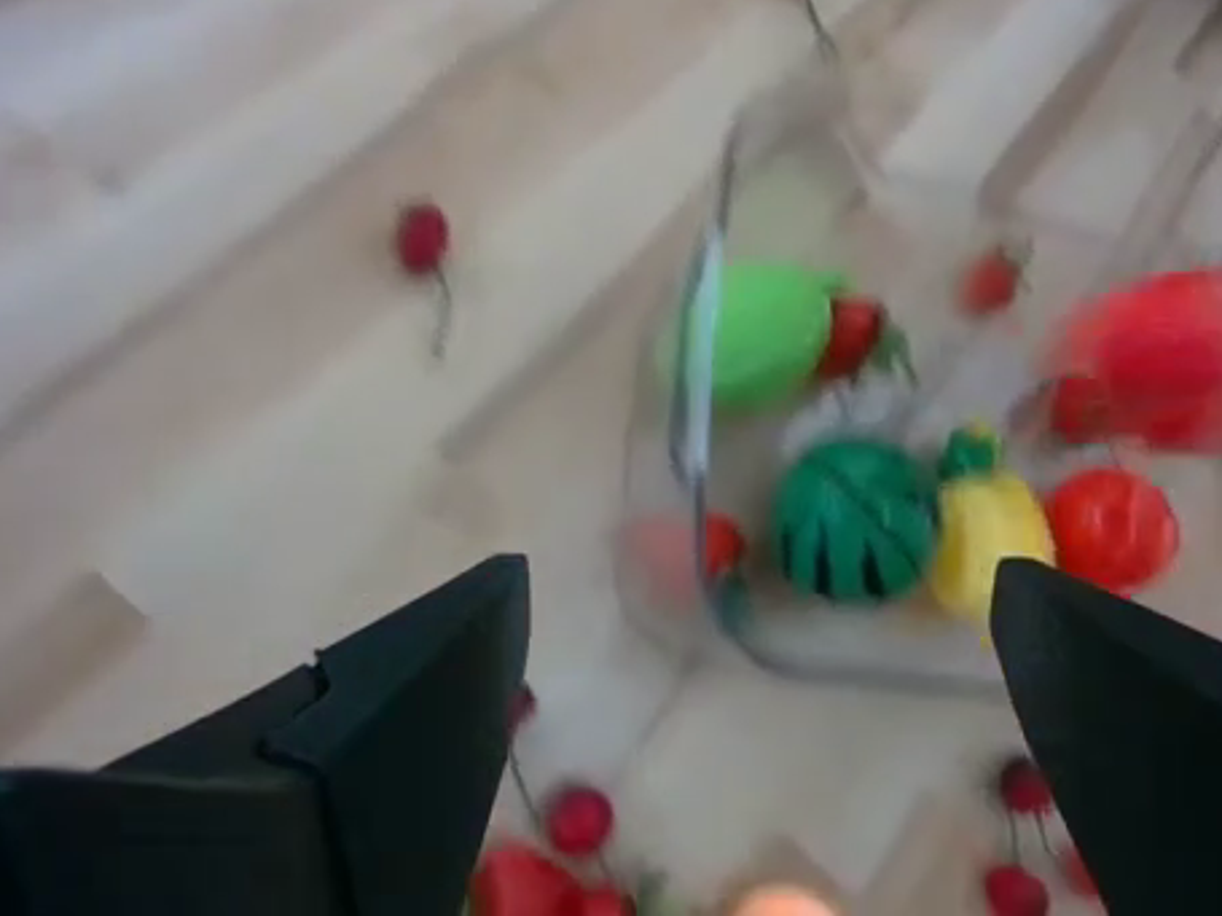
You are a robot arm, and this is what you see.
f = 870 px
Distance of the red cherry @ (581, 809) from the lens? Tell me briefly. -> Looking through the camera, the red cherry @ (581, 809) is about 11.1 in away.
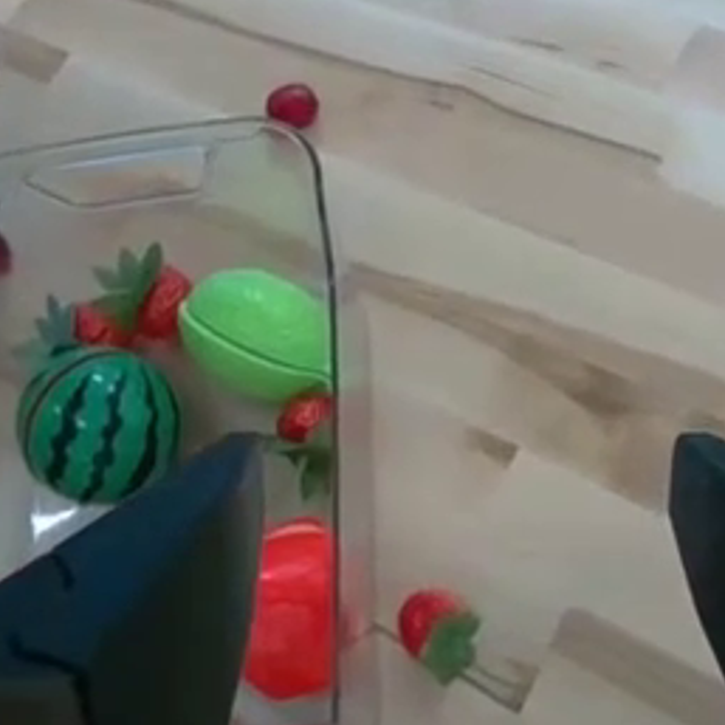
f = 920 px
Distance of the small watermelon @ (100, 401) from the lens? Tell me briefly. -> Looking through the camera, the small watermelon @ (100, 401) is about 13.6 in away.
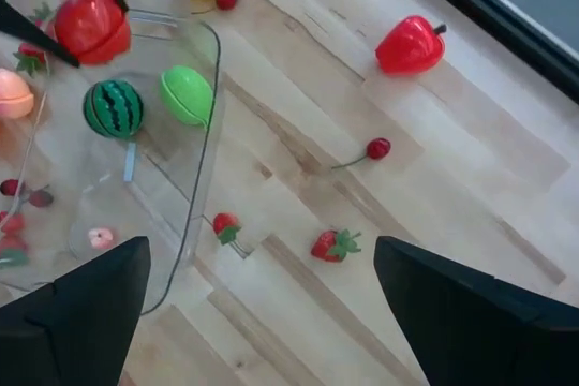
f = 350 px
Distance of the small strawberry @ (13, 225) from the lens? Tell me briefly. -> Looking through the camera, the small strawberry @ (13, 225) is about 15.9 in away.
